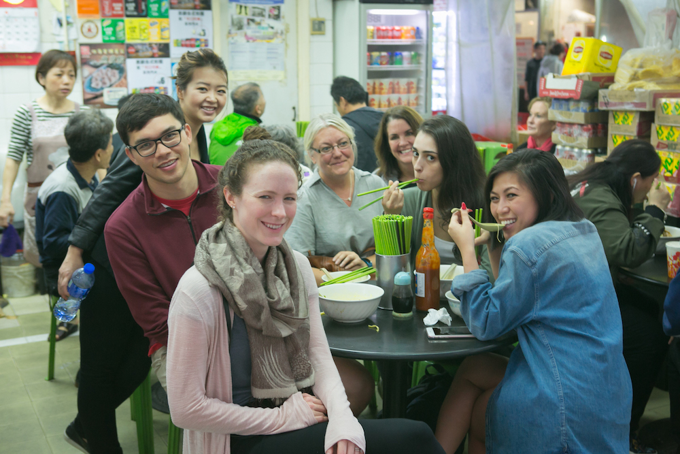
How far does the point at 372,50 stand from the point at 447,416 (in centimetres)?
551

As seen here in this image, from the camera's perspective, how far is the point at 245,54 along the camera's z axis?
601 centimetres

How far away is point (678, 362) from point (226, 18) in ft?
16.5

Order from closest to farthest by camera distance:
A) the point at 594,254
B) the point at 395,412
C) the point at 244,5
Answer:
the point at 594,254
the point at 395,412
the point at 244,5

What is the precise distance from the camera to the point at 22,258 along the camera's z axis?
16.1 feet

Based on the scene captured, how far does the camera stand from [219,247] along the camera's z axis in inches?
62.5

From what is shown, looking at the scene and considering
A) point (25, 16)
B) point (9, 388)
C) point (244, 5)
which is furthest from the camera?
point (244, 5)

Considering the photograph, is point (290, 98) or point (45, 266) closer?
point (45, 266)

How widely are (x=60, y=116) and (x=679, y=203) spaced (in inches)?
168

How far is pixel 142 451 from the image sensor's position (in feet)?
8.21

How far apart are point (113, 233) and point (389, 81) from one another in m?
5.30

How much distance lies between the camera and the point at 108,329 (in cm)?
231

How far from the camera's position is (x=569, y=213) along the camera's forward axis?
189 centimetres

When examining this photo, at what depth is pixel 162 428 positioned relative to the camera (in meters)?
2.98

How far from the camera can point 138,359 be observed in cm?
239

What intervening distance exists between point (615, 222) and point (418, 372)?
4.01 ft

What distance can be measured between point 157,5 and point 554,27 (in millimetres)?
7374

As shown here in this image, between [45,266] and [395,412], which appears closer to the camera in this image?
[395,412]

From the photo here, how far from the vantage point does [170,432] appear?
219 centimetres

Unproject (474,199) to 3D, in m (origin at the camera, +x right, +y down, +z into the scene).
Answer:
(0.61, -0.12, 2.62)

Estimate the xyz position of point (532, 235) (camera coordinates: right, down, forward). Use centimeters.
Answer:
(59, 2, 179)

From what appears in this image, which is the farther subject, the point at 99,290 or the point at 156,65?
the point at 156,65

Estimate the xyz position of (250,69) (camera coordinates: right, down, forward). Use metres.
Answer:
(-0.93, -1.63, 6.06)
